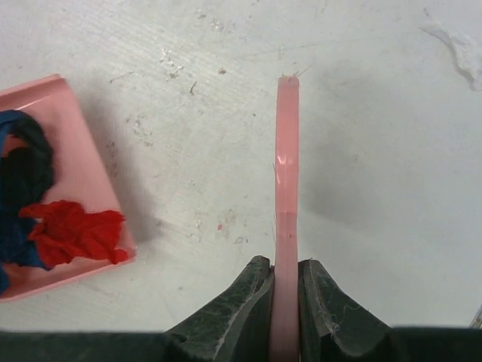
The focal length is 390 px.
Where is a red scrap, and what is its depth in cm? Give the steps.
Location: (75, 231)
Opposite edges: (71, 201), (75, 258)
Size in pixels = √((75 − 71)² + (258 − 201)²) = 57 px
Physical size ≈ 4.7 cm
Depth = focal length × physical size / size in pixels = 390 × 4.7 / 57 = 32.2 cm
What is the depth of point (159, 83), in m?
0.32
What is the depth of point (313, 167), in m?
0.34
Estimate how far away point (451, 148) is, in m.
0.35
